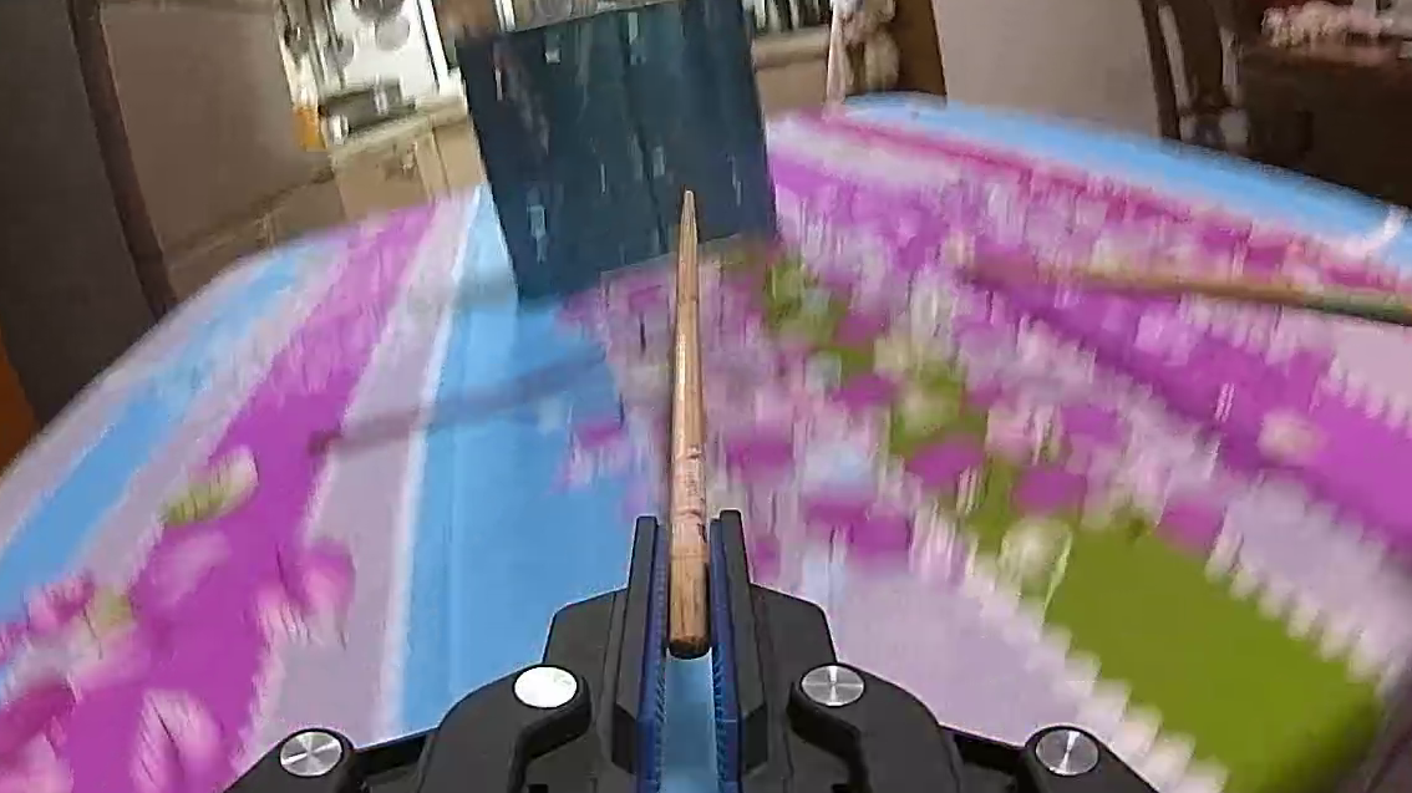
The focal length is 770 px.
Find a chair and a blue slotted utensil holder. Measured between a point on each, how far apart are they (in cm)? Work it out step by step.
Chair: pixel (1184, 35), depth ≈ 158.1 cm
Blue slotted utensil holder: pixel (618, 142), depth ≈ 35.9 cm
Offset across the image ≈ 151.1 cm
Depth offset = 158.1 − 35.9 = 122.2 cm
Total distance = √(offset across the image² + depth offset²) = √(151.1² + 122.2²) = 194.3 cm
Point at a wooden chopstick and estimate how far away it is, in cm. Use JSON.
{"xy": [686, 408], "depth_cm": 16.5}
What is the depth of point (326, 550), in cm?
21.0
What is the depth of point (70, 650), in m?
0.172
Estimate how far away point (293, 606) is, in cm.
18.6
